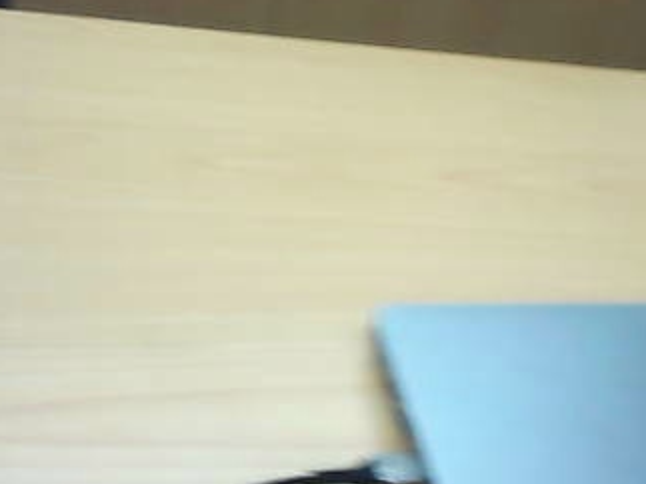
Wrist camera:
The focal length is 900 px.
- What's the depth of the surface at (21, 409) in this frame? Use a full sentence.
- The surface at (21, 409) has a depth from the camera of 14.3 in.
- Identify whichever of the surface at (251, 111) and the surface at (79, 233) lies farther from the camera. Use a full sentence.
- Comparing how far the surface at (251, 111) and the surface at (79, 233) are from the camera, the farther is the surface at (251, 111).
- Along the viewing direction, how far away is the surface at (601, 37)? Use a full sentence.
- From the viewpoint of this photo, the surface at (601, 37) is 83.1 in away.
- How far is the surface at (563, 51) from me, looking through this camera? Use a full sentence.
- The distance between the camera and the surface at (563, 51) comes out to 83.3 in.
- Pick the farther one: the surface at (555, 7) or the surface at (359, 179). Use a full sentence.
- Between the surface at (555, 7) and the surface at (359, 179), the greater distance from the camera belongs to the surface at (555, 7).
